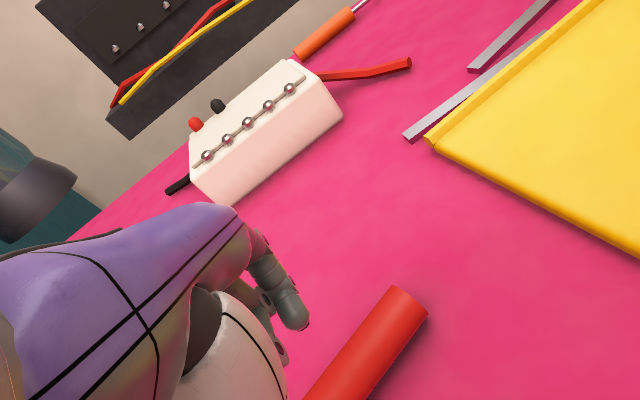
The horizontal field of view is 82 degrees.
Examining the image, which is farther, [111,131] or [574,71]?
[111,131]

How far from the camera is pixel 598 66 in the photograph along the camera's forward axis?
303mm

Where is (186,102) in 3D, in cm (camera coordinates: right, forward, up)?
(-88.3, 244.7, 64.5)

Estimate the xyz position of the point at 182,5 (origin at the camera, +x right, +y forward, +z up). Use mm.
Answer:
(-454, 1222, 643)

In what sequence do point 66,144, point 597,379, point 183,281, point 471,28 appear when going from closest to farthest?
point 183,281 < point 597,379 < point 471,28 < point 66,144

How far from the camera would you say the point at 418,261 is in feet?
0.971

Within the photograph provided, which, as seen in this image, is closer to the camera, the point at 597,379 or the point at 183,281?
the point at 183,281

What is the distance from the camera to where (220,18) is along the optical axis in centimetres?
109.1

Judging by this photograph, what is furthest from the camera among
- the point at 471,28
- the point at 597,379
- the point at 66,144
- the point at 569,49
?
the point at 66,144

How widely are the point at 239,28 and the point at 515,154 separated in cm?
113.4

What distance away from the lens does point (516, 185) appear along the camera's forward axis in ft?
0.902

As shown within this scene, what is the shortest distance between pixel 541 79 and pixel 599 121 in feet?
0.261

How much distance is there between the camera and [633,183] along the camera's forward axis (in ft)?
0.745

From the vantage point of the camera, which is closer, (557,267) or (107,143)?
(557,267)

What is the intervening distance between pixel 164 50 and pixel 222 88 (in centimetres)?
123.4

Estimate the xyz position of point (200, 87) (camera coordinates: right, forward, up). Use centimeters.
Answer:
(-78.5, 242.9, 73.9)

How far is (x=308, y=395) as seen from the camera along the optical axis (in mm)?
239

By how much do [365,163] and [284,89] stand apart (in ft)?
0.495

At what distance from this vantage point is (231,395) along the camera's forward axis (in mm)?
82

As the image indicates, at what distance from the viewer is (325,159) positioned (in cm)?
47.7

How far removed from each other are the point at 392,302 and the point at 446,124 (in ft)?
0.625

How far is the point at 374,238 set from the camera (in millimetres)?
339

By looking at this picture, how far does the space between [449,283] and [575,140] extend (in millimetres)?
139
